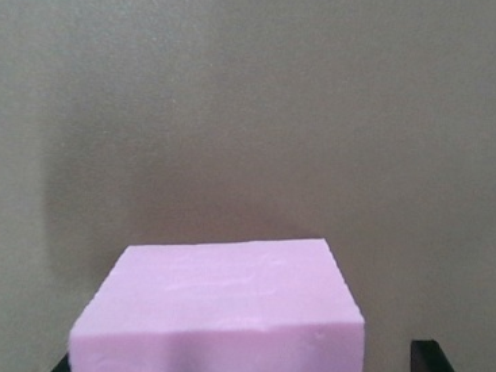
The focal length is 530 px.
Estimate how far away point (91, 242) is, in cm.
16.3
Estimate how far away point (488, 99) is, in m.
0.170
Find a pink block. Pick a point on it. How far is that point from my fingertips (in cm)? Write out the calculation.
Where the fingertips would meet: pixel (256, 350), depth: about 16.4 cm
Pink block: pixel (216, 353), depth: about 10.8 cm
Forward = object depth - fingertip depth = 10.8 - 16.4 = -5.6 cm
Right of the fingertips: about -0.5 cm
Down from the fingertips: about -2.0 cm
Distance = sqrt(forward^2 + right^2 + down^2) = sqrt((-5.6)^2 + (-0.5)^2 + (-2.0)^2) = 6.0 cm
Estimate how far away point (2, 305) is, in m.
0.163
